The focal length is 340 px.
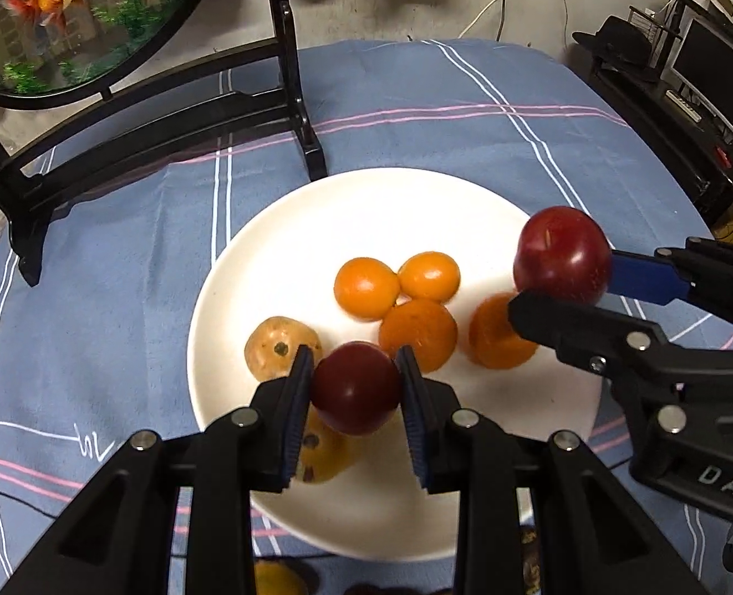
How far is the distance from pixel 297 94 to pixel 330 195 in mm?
116

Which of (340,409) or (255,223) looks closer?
(340,409)

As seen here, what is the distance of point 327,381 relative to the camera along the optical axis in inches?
4.18

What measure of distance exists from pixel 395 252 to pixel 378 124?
153 mm

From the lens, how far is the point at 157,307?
221 millimetres

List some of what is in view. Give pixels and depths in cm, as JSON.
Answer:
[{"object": "white plate", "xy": [220, 303], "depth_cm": 20.0}]

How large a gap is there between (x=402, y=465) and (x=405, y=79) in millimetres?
385

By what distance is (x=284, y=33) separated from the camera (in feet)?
0.69

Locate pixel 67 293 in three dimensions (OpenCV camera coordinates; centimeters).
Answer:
(-27.5, 0.4, 22.5)

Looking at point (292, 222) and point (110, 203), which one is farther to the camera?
point (110, 203)

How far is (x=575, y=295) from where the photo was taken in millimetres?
96

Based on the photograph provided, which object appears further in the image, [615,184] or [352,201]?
[615,184]

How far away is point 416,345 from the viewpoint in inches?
7.06

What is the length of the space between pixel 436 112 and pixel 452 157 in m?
0.07

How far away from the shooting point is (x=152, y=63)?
63.2 cm

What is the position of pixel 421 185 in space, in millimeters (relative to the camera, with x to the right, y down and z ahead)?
(41, -83, 243)

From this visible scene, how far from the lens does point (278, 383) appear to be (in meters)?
0.10

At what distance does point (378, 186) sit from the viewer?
243 millimetres
